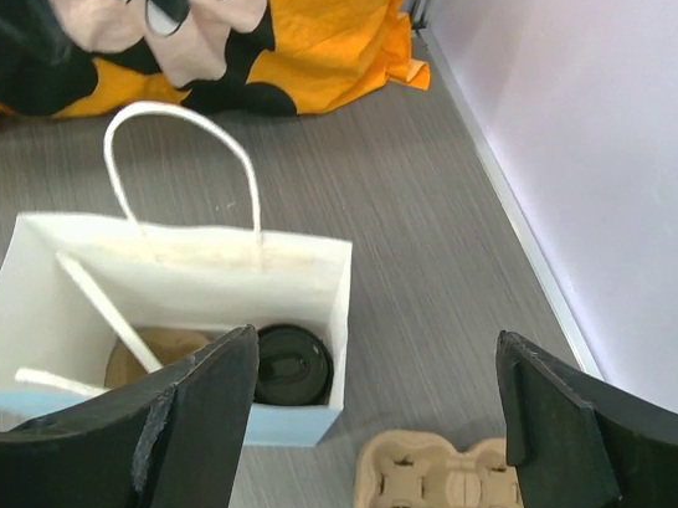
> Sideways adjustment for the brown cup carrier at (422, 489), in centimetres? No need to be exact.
Around 4 cm to the right.
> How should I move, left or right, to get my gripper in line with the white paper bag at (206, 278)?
Going by the photo, left.
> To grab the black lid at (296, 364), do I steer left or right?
Hmm, left.
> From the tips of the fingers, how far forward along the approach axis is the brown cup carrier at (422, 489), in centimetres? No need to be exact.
Roughly 8 cm ahead of the tips.
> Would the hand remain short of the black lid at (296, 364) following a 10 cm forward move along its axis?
Yes.
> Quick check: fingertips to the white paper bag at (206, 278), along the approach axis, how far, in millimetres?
I'd say 163 mm.
